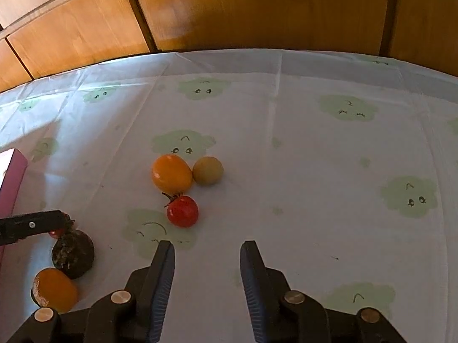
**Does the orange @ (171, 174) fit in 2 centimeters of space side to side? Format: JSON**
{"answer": false}

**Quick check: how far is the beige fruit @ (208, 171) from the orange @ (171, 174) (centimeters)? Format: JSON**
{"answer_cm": 3.2}

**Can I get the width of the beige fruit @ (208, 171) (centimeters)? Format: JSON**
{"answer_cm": 2.7}

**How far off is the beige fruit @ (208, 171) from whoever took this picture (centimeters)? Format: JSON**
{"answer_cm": 22.2}

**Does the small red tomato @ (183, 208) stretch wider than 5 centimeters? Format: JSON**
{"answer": false}

